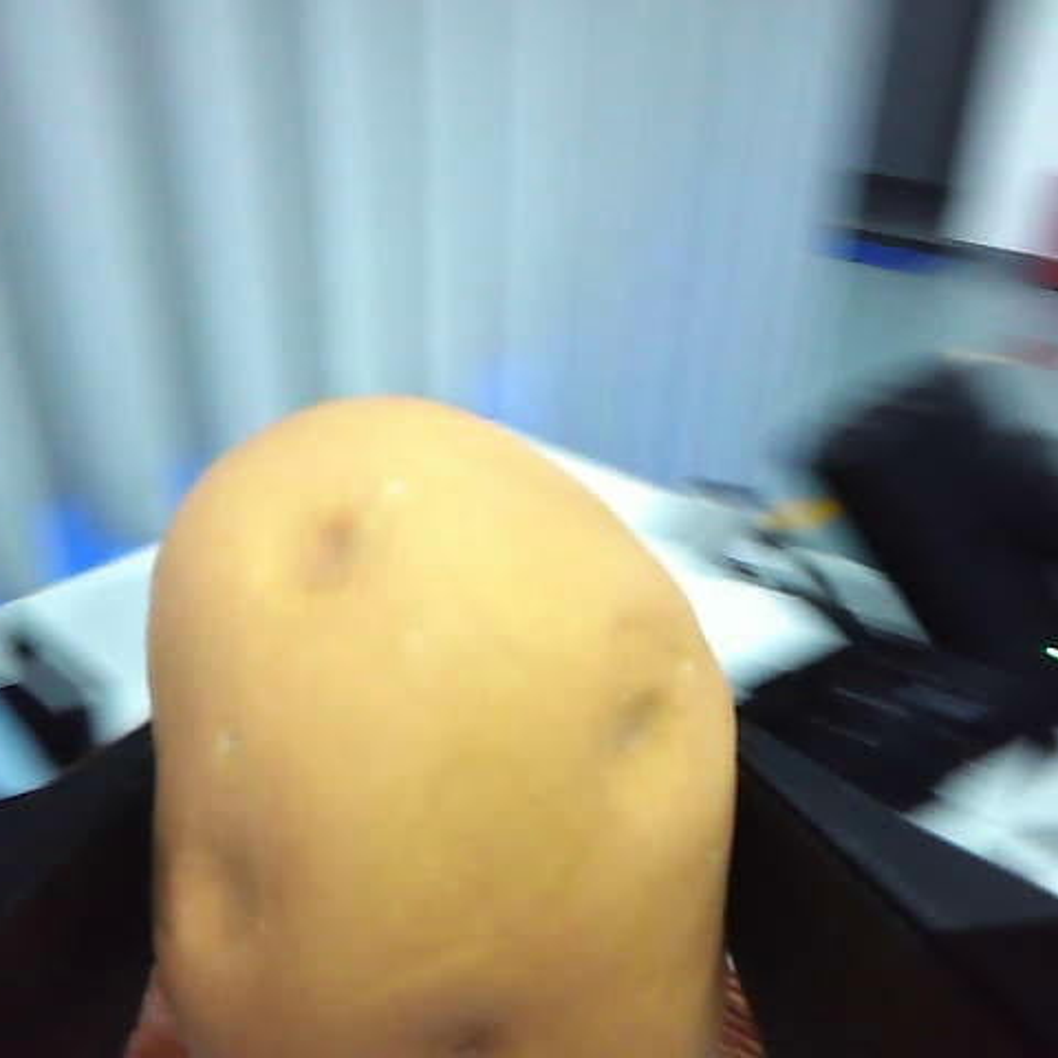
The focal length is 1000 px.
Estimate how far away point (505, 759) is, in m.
0.082
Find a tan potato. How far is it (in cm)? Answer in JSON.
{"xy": [435, 739], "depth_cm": 8.1}
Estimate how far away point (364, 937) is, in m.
0.081
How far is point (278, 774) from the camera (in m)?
0.082
